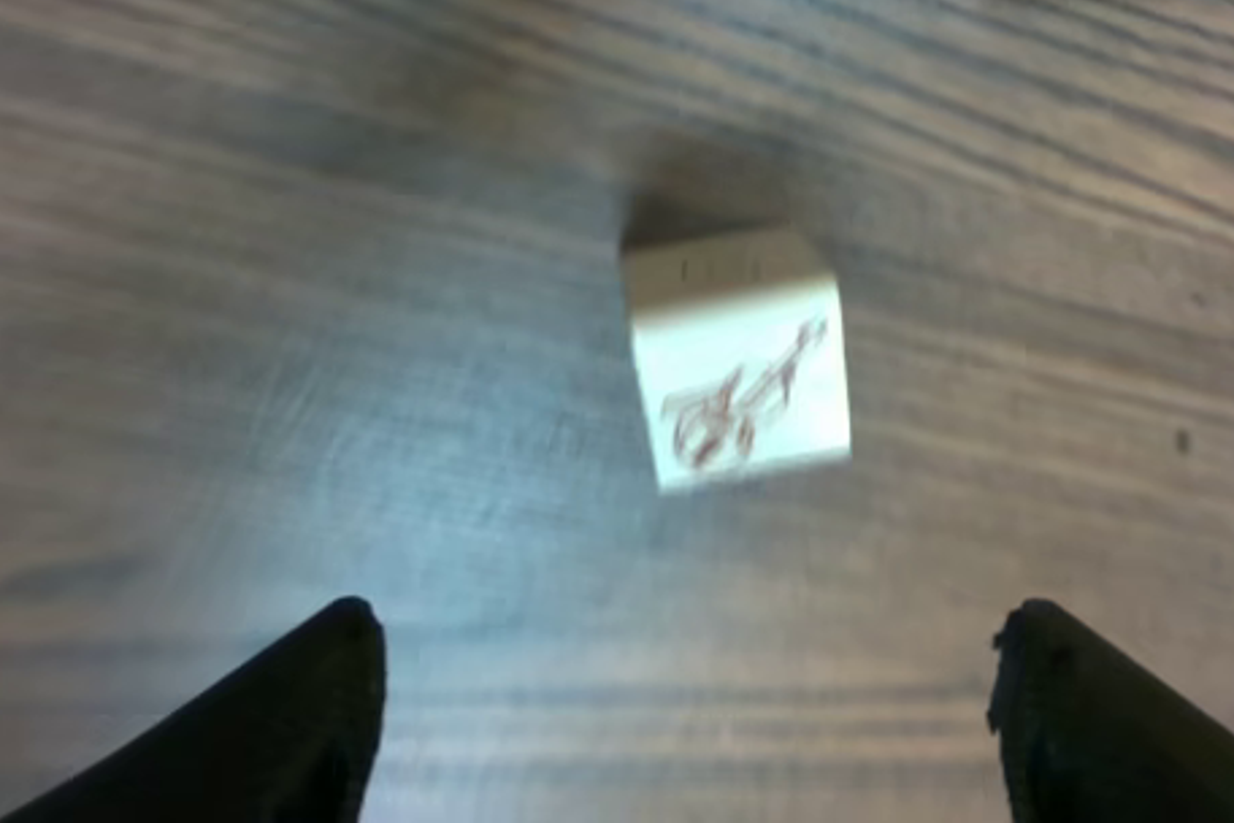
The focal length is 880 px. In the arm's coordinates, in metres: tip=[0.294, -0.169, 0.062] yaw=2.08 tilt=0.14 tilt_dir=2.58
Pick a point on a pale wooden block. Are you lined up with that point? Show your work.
Pale wooden block: at (729, 296)
Spot straight below the gripper: (645, 467)
Gap right in the image ≈ 0.012 m
Gap up in the image ≈ 0.025 m
Image right, in the arm's axes = (cos(yaw), sin(yaw)) = (cos(2.08), sin(2.08)) = (-0.487, 0.873)
Image up, in the arm's axes = (-sin(yaw), cos(yaw)) = (-0.873, -0.487)
Move = gap right × image right + gap up × image up = 0.012 × (-0.487, 0.873) + 0.025 × (-0.873, -0.487) = (-0.028, -0.002) m
New position = tip + move = (0.294, -0.169) + (-0.028, -0.002) = (0.266, -0.171) m
Length of the move = √((-0.028)² + (-0.002)²) = 0.028 m
Lined up (within 0.02 m)? 0.028 ≥ 0.02, so no
